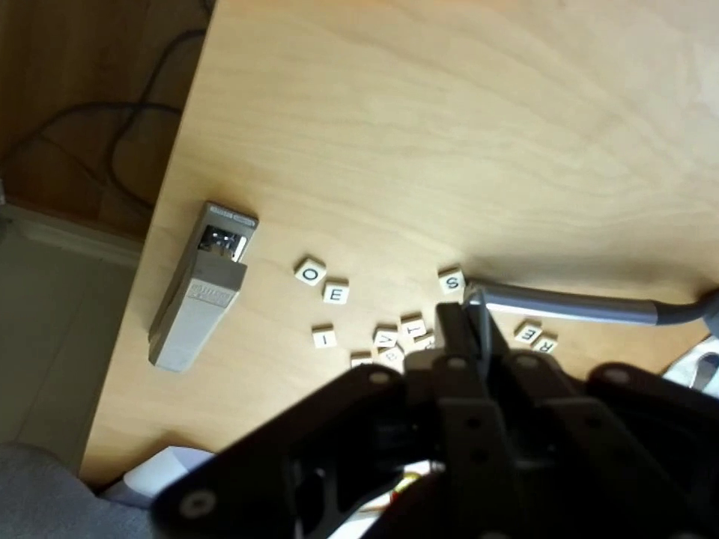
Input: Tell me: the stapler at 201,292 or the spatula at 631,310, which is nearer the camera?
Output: the stapler
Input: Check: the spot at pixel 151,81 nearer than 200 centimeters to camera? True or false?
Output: true
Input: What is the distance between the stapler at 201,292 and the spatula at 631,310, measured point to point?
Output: around 33 centimeters
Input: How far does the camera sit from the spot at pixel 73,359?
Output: around 111 centimeters
